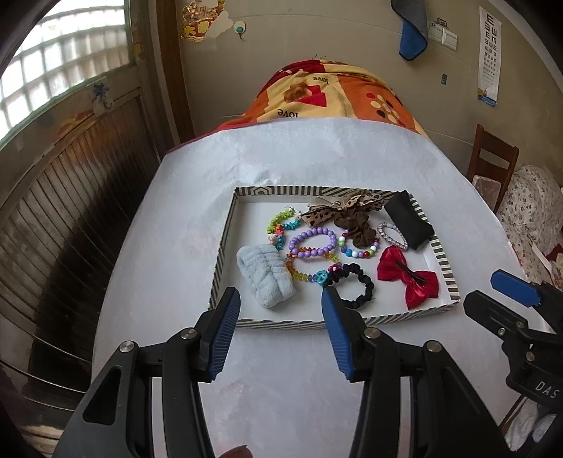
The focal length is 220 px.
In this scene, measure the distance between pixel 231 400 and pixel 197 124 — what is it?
35.11 inches

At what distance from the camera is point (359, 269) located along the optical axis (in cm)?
27.2

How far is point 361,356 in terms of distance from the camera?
6.8cm

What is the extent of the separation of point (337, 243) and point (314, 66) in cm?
62.4

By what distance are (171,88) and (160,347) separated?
799mm

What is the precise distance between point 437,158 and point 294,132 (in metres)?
0.413

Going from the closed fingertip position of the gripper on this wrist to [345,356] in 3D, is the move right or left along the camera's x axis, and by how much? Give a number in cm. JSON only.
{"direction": "right", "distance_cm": 2.5}

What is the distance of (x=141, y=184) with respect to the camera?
20.92 inches

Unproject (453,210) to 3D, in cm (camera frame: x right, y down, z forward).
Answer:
(39.9, -5.9, 38.1)

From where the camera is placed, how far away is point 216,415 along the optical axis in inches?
6.70

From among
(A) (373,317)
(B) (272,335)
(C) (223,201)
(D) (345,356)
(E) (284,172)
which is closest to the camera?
(D) (345,356)

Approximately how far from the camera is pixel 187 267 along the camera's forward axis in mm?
298

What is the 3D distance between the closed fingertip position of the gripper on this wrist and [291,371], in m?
0.141

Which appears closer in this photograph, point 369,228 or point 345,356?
point 345,356

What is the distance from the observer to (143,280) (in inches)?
10.99

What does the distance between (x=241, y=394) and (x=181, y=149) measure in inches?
20.71

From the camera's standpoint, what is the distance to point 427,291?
0.812ft

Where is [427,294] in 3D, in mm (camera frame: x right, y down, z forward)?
(206, 81, 247)

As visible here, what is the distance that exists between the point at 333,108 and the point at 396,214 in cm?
33.7

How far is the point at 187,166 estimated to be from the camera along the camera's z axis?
17.45 inches

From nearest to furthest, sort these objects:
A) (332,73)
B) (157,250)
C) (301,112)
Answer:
(157,250), (301,112), (332,73)

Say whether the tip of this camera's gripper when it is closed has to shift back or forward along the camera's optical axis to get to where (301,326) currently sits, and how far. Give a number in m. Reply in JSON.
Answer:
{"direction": "forward", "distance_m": 0.096}

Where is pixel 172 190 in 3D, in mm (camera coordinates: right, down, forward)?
(-230, -96, 410)

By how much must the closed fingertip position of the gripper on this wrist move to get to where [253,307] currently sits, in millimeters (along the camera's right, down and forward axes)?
(-35, 54, 129)

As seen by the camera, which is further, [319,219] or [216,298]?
[319,219]

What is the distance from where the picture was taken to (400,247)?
0.309 meters

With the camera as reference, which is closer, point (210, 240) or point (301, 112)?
point (210, 240)
